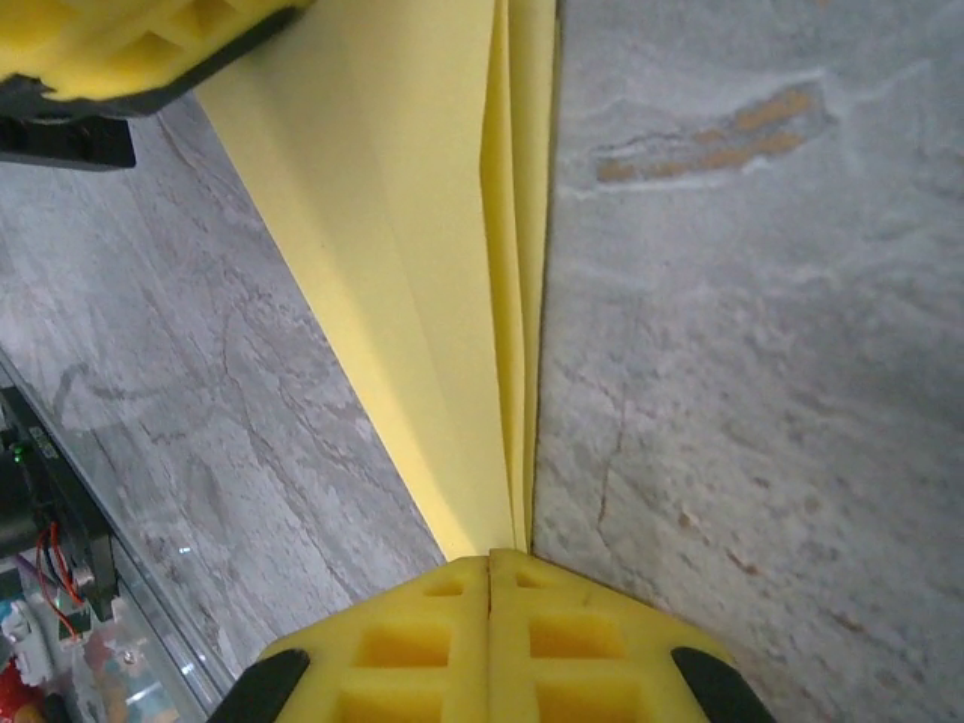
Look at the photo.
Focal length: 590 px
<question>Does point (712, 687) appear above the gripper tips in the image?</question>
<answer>No.</answer>
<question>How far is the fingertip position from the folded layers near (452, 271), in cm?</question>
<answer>Around 5.0 cm to the folded layers near (452, 271).</answer>
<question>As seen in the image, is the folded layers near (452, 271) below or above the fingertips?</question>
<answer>In the image, the folded layers near (452, 271) is above the fingertips.</answer>
